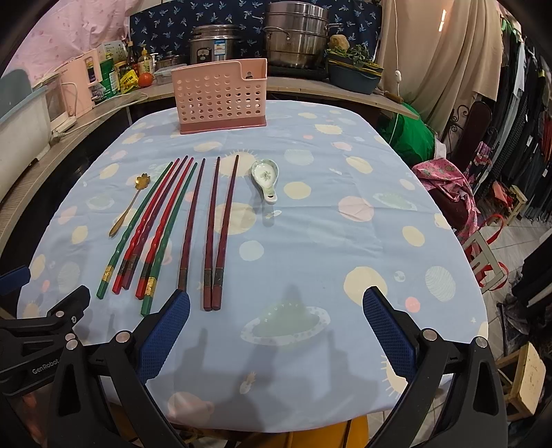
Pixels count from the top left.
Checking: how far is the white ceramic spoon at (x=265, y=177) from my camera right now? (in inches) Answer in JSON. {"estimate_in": 11}
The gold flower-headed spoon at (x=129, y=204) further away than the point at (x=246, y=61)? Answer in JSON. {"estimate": false}
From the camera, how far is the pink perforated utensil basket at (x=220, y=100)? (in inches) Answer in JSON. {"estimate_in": 13}
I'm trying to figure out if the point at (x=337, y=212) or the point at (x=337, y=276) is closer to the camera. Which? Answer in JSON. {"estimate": "point at (x=337, y=276)"}
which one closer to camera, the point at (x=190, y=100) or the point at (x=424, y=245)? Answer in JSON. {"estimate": "point at (x=424, y=245)"}
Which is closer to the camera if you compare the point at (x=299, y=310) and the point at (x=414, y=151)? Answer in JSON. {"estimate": "point at (x=299, y=310)"}
